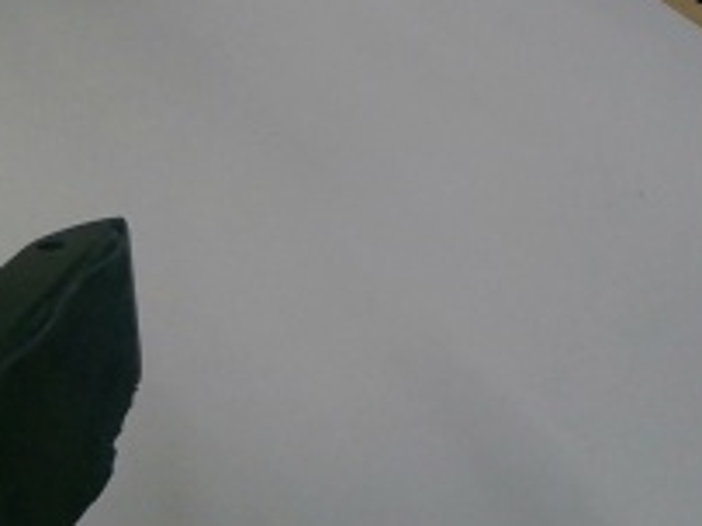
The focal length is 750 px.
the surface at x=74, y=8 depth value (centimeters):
26
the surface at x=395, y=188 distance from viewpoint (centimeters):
24
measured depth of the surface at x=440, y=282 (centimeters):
22
